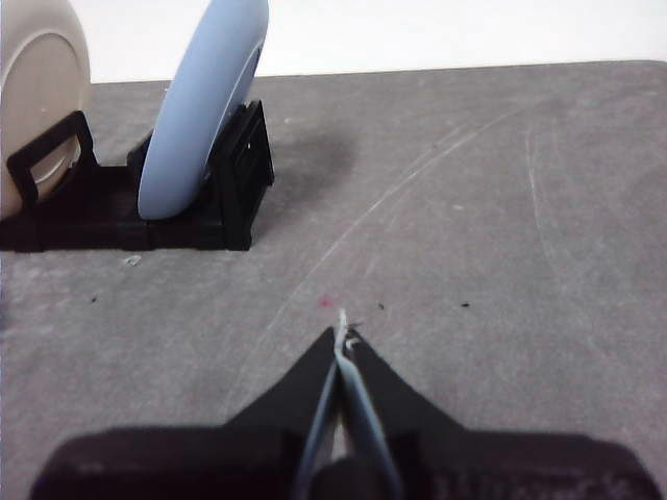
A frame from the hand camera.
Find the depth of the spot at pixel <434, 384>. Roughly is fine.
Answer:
0.25 metres
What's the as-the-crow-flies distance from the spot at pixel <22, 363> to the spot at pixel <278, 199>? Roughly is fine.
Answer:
0.23 metres
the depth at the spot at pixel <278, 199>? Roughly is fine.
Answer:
0.42 metres
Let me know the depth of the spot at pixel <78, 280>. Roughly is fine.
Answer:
0.34 metres
